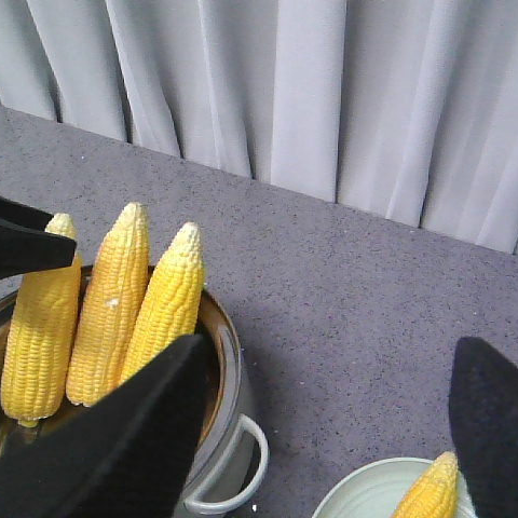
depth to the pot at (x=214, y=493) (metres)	0.39
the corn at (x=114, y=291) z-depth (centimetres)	44
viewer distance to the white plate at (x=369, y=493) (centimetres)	48
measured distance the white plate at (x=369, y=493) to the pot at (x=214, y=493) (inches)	6
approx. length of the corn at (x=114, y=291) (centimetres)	17
